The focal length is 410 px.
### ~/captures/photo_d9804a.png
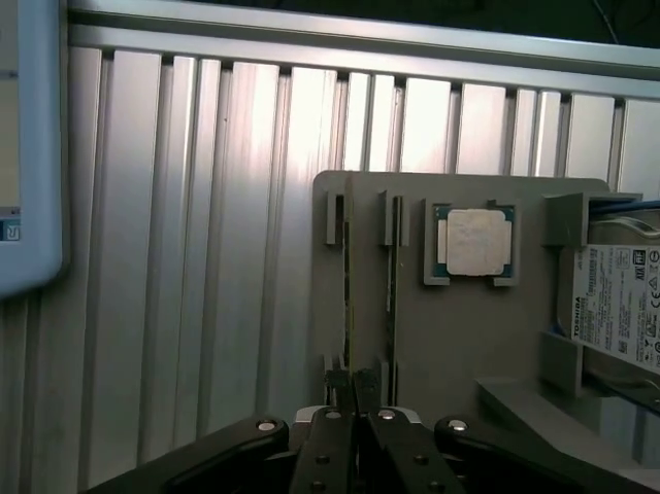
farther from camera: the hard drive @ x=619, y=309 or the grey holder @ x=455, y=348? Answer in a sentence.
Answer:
Of the hard drive @ x=619, y=309 and the grey holder @ x=455, y=348, the one sitting further away is the grey holder.
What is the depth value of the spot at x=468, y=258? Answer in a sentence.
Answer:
Measured from the camera, the spot at x=468, y=258 is 26.4 centimeters away.
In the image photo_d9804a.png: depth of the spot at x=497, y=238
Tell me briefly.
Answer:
The spot at x=497, y=238 sits 26.5 centimeters from the camera.
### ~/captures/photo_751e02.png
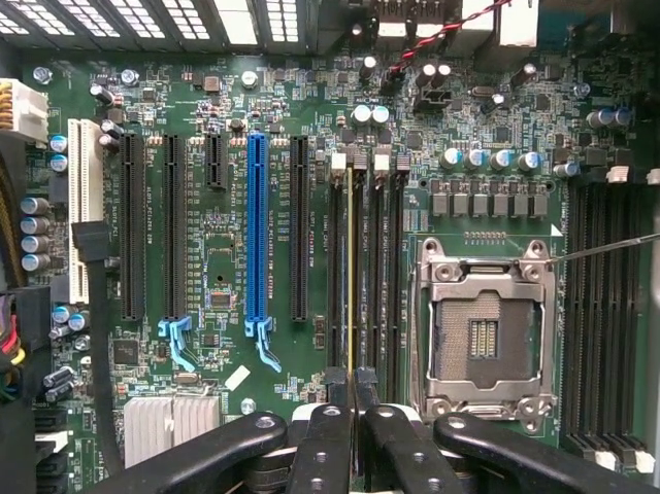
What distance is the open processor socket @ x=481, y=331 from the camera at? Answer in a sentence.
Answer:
Judging by eye, the open processor socket @ x=481, y=331 is 21.1 centimeters from the camera.
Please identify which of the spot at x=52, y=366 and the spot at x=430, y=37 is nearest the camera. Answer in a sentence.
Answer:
Looking at the spot at x=52, y=366 and the spot at x=430, y=37, what sits nearer the lens is the spot at x=430, y=37.
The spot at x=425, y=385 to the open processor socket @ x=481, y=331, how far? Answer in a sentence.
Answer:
The vector from the spot at x=425, y=385 to the open processor socket @ x=481, y=331 has a length of 4.1 centimeters.
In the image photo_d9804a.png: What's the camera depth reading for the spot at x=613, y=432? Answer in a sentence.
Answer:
The distance between the lens and the spot at x=613, y=432 is 29.4 centimeters.
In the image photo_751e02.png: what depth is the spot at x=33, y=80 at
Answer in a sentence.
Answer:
Along the camera's viewing axis, the spot at x=33, y=80 is 19.9 centimeters out.
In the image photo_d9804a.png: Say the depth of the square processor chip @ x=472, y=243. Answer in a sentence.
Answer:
In camera coordinates, the square processor chip @ x=472, y=243 has a depth of 26.4 centimeters.
